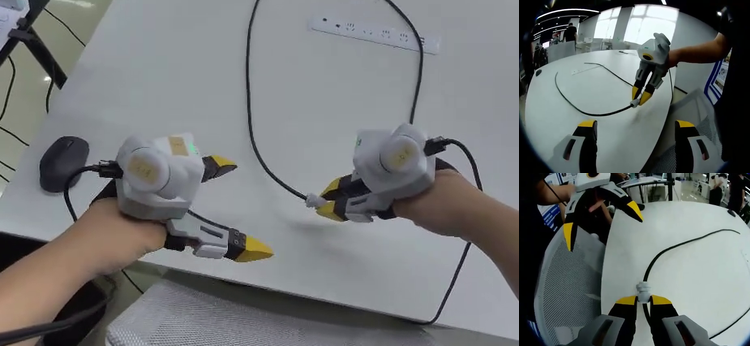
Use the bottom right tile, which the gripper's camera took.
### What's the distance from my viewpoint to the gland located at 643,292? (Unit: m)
It's 0.110m away.

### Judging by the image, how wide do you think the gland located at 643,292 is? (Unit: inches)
0.7in wide.

